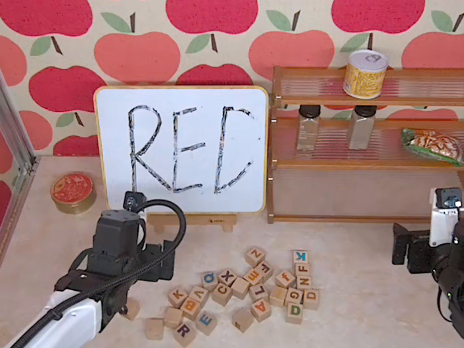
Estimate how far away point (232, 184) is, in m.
1.025
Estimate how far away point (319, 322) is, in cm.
94.6
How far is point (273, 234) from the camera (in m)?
1.081
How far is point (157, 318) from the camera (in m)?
0.943
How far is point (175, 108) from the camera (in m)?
0.955
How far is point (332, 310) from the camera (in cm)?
96.7
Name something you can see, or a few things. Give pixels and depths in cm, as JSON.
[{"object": "green snack packet", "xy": [445, 147], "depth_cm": 96.2}, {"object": "yellow white-lidded can", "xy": [361, 83], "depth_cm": 90.3}, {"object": "wooden two-tier shelf", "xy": [426, 149], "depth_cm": 97.2}]
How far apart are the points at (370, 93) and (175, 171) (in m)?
0.418
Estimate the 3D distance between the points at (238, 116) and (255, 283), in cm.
33.8
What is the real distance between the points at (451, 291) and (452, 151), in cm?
38.9
